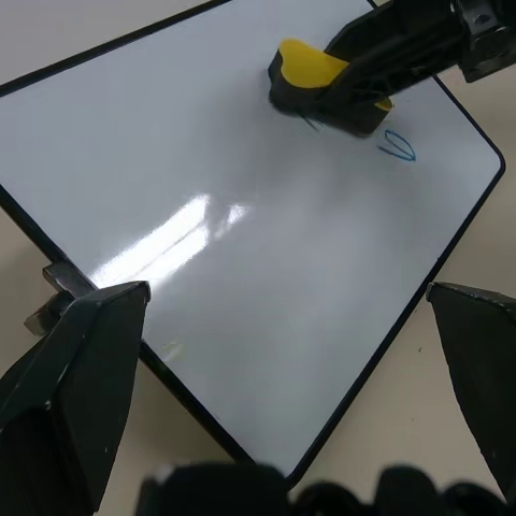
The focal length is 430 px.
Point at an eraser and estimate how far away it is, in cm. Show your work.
Location: (304, 67)
Edges: (269, 67), (384, 117)
Apparent span = sqrt((384 - 269)**2 + (117 - 67)**2) = 125 px
Real span ~ 6.6 cm
Distance = focal length * real span / apparent span = 430 * 6.6 / 125 = 22.7 cm
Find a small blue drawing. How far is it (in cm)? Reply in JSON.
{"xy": [399, 147], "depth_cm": 25.1}
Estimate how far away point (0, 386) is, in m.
0.063
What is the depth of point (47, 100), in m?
0.160
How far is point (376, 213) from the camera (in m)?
0.229
